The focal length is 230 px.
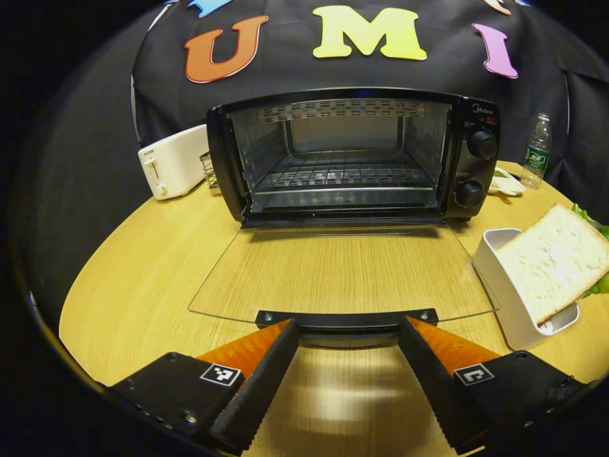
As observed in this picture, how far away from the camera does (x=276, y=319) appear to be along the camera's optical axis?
0.15 metres

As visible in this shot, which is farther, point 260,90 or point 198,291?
point 260,90

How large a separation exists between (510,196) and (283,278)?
1.355 feet

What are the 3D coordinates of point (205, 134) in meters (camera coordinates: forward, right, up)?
(0.472, -0.261, 0.261)

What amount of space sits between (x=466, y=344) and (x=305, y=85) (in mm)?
614

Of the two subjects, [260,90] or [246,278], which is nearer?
[246,278]

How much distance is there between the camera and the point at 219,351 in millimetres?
96

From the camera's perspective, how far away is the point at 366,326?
133 mm

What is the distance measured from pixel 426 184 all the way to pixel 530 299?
7.44 inches

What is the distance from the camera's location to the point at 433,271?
190 millimetres

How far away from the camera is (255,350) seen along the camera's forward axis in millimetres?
102

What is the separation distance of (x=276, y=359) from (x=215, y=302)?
130mm

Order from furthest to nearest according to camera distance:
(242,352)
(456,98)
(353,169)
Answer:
1. (353,169)
2. (456,98)
3. (242,352)

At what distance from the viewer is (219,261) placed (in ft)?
0.84

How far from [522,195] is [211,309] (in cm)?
54.1

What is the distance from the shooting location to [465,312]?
142 millimetres

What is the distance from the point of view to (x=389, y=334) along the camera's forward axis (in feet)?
0.43

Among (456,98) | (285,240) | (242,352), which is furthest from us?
(285,240)

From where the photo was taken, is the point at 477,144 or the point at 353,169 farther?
the point at 353,169

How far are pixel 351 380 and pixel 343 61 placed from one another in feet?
2.18

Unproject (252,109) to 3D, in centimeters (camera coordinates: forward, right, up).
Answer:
(18.7, -5.8, 13.2)

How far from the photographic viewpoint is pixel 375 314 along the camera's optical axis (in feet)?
0.46

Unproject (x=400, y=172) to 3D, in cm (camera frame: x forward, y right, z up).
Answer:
(28.4, 13.3, 9.2)
